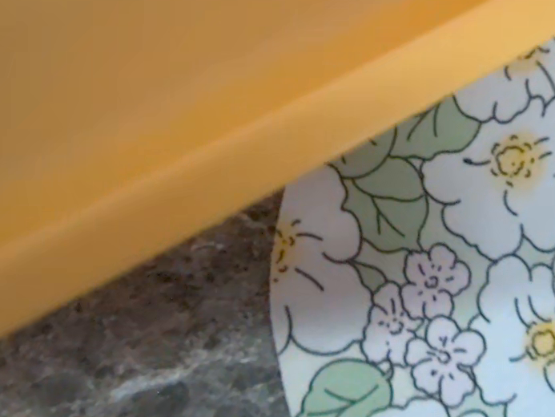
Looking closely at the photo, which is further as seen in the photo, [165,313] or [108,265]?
[165,313]

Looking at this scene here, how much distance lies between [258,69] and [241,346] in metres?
0.063

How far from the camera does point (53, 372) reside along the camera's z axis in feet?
0.467

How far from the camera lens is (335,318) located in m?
0.139

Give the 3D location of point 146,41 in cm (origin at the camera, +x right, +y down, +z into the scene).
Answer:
(-2.7, -3.5, 13.2)

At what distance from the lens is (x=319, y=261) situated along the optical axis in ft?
0.453

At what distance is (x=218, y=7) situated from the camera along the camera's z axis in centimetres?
13.1

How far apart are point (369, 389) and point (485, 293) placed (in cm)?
3.9

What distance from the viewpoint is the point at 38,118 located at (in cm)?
13.4

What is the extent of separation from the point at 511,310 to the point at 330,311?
0.162 ft

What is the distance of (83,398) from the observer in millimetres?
142

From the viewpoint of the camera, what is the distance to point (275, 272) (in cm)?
13.9

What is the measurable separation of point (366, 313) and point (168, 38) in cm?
7.7

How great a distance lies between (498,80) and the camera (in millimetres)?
134

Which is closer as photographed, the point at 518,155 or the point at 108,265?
the point at 108,265

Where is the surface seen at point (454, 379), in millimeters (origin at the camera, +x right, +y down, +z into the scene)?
(48, 43, 139)

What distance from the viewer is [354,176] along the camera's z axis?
13.7cm

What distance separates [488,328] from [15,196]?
11.5 centimetres

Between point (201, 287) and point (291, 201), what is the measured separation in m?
0.029

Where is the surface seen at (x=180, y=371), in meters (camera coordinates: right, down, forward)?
(-0.021, 0.037, 0.142)
